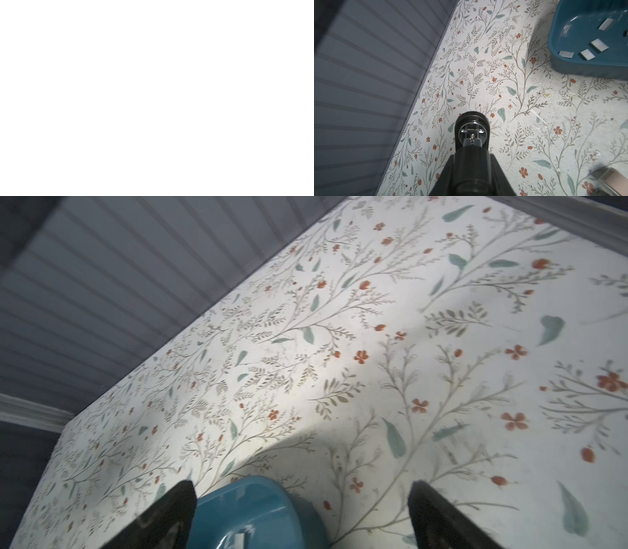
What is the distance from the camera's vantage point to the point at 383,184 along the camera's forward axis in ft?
1.361

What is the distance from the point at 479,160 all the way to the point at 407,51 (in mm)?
497

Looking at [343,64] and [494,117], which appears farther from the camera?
[343,64]

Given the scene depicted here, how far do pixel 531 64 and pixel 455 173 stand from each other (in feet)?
0.966

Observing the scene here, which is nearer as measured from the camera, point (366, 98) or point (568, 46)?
point (568, 46)

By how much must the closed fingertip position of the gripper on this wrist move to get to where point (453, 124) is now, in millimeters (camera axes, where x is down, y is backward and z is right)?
(27, -246, -52)

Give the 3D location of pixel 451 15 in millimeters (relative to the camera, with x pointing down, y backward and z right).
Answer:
(-367, -526, -93)

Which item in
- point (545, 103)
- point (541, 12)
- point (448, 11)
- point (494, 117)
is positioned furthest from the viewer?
point (448, 11)

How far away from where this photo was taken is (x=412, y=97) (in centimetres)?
49.6

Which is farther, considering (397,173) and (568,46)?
(397,173)

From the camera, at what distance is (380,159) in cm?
44.8

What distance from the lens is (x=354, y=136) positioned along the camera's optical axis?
366 mm

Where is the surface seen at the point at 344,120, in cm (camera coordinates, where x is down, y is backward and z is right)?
(6.7, -33.9, -39.2)

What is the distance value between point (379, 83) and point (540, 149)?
514 mm

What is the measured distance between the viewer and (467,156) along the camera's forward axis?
7.2 centimetres

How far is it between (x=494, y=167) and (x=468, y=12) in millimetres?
547

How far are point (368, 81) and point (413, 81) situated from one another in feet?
0.487

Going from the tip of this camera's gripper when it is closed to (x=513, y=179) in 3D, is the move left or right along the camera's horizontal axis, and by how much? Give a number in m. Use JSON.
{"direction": "right", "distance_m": 0.090}

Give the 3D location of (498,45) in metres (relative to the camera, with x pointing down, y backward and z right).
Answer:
(-0.154, -0.345, 0.085)

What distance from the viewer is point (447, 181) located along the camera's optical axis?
0.066 metres

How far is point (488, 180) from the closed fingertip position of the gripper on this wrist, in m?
0.033

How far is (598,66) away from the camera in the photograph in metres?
0.170

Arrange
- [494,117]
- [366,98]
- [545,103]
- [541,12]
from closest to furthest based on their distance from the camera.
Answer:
[545,103]
[494,117]
[541,12]
[366,98]

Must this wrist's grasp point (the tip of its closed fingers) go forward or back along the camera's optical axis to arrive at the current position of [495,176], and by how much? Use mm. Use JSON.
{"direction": "back", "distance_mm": 24}

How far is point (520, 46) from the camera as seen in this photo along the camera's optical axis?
309mm

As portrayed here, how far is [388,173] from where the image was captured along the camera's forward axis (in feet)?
1.379

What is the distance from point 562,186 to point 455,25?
579mm
